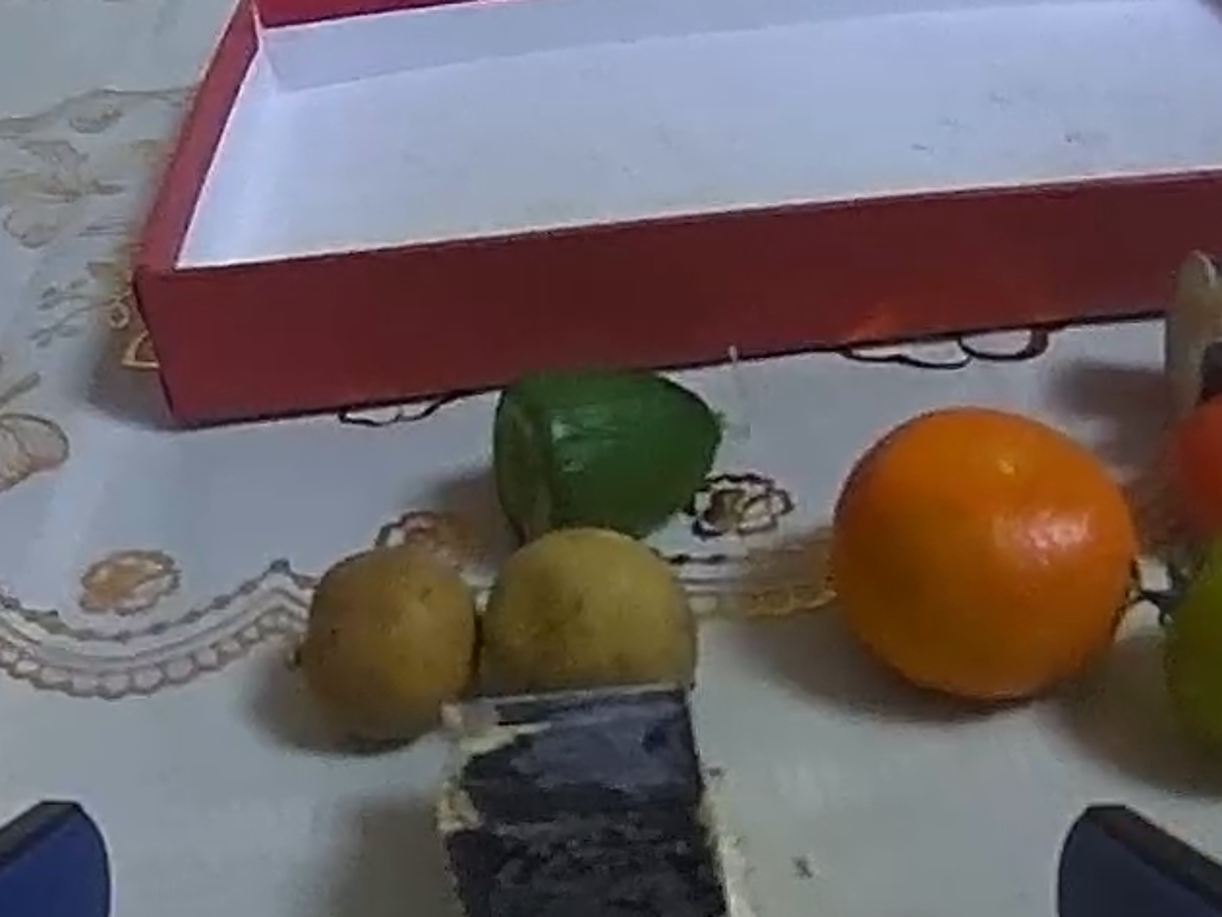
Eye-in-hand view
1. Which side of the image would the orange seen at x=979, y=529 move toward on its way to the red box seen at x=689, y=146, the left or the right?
left
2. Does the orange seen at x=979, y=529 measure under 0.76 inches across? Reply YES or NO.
NO
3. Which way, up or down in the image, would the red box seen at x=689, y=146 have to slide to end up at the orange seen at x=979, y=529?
down
